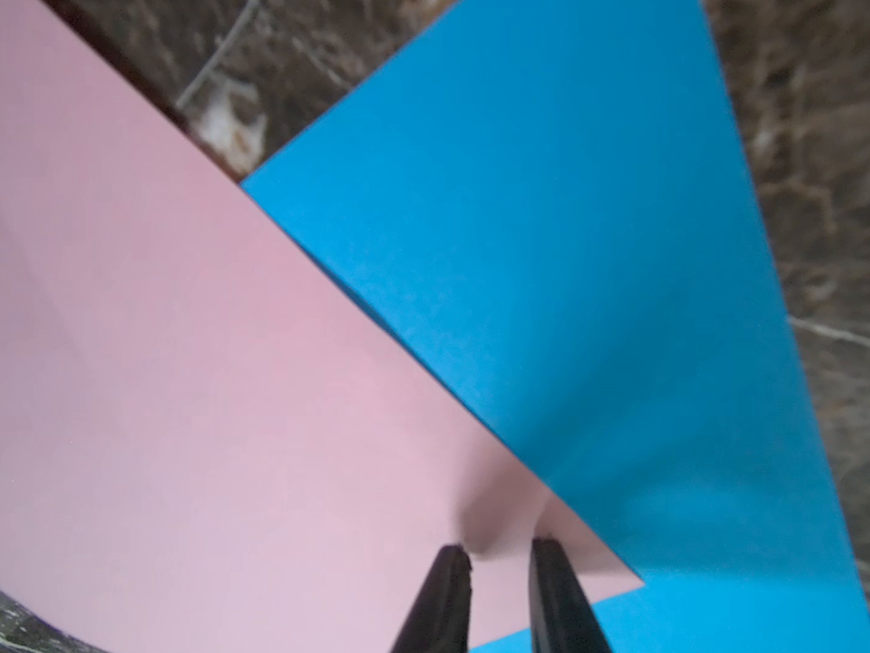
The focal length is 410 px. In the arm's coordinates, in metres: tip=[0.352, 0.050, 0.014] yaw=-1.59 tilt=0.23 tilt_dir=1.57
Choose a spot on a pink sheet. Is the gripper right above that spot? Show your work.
Pink sheet: pixel (199, 466)
Going straight down, the gripper lands at: (501, 558)
Error right in the picture ≈ -0.072 m
Error up in the picture ≈ 0.017 m
Picture right, in the arm's axes = (cos(yaw), sin(yaw)) = (cos(-1.59), sin(-1.59)) = (-0.019, -1.000)
Picture up, in the arm's axes = (-sin(yaw), cos(yaw)) = (1.000, -0.019)
Move = error right × picture right + error up × picture up = -0.072 × (-0.019, -1.000) + 0.017 × (1.000, -0.019) = (0.018, 0.072) m
Target = tip + move = (0.352, 0.050) + (0.018, 0.072) = (0.370, 0.122) m
Length of the move = √(0.018² + 0.072²) = 0.074 m
Lined up (within 0.02 m)? 0.074 ≥ 0.02, so no
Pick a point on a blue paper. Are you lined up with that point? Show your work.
Blue paper: pixel (519, 192)
Going straight down, the gripper lands at: (501, 558)
Error right in the picture ≈ 0.002 m
Error up in the picture ≈ 0.077 m
Picture right, in the arm's axes = (cos(yaw), sin(yaw)) = (cos(-1.59), sin(-1.59)) = (-0.019, -1.000)
Picture up, in the arm's axes = (-sin(yaw), cos(yaw)) = (1.000, -0.019)
Move = error right × picture right + error up × picture up = 0.002 × (-0.019, -1.000) + 0.077 × (1.000, -0.019) = (0.077, -0.003) m
Target = tip + move = (0.352, 0.050) + (0.077, -0.003) = (0.429, 0.047) m
Length of the move = √(0.077² + (-0.003)²) = 0.077 m
Lined up (within 0.02 m)? 0.077 ≥ 0.02, so no
